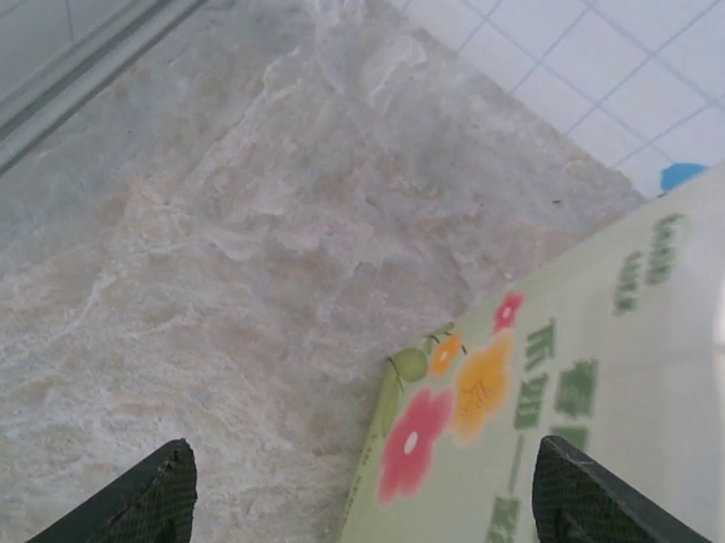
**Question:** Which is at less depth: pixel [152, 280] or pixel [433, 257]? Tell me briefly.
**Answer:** The nearer one is pixel [152, 280].

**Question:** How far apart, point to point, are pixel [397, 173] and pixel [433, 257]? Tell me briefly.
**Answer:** Estimated: 0.083 m.

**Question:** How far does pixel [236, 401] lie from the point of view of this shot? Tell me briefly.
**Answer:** Somewhere near 0.328 m.

